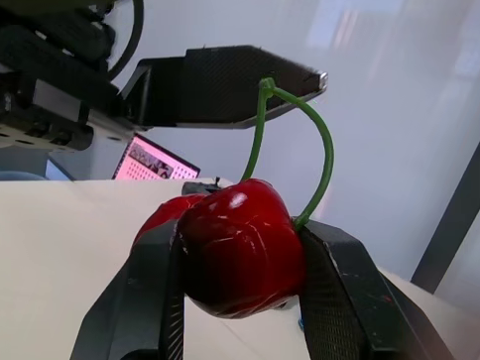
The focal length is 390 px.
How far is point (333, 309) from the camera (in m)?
0.069
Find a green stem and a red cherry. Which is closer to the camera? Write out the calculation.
Green stem: pixel (297, 100), depth ≈ 11.3 cm
Red cherry: pixel (244, 256), depth ≈ 8.1 cm
Compare the depths: 8.1 < 11.3
Closer to the camera: red cherry
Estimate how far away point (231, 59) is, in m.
0.129
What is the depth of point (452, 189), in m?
0.742
